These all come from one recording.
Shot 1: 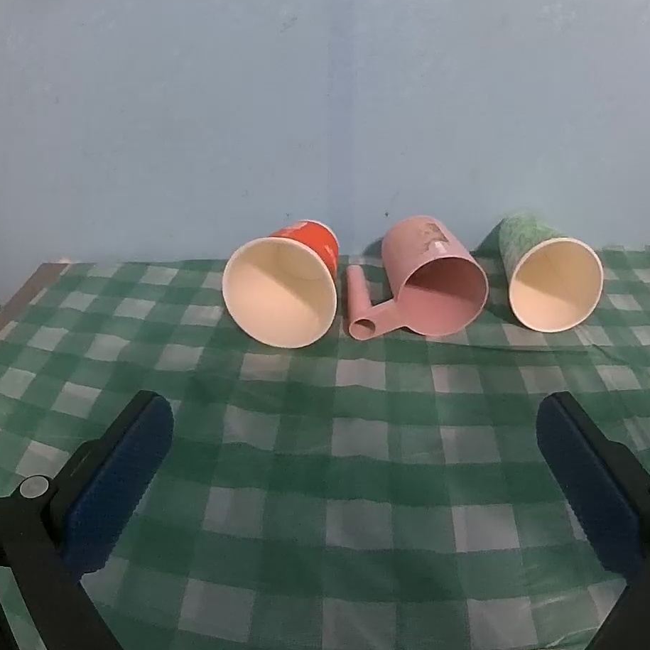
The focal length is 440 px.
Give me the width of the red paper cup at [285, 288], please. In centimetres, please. 8.8 cm
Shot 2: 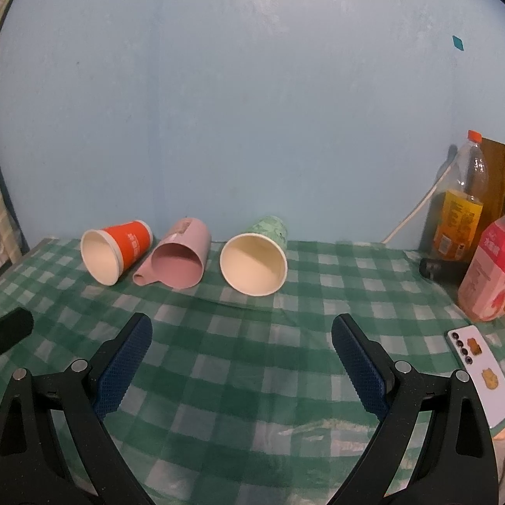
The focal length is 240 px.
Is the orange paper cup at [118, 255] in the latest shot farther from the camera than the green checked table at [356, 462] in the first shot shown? yes
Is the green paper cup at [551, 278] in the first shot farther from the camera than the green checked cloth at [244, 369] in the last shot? yes
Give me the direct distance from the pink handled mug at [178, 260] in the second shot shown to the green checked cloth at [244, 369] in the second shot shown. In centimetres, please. 19.3 cm
